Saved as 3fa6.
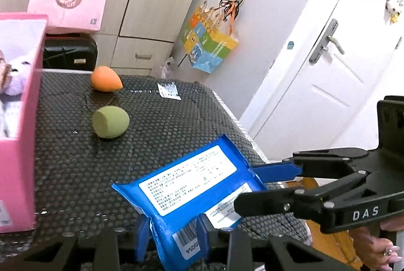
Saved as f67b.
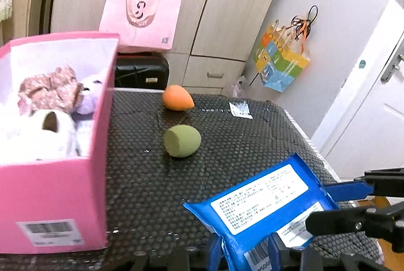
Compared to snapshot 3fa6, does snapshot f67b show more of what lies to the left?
Yes

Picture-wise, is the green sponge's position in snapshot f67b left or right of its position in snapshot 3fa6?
Right

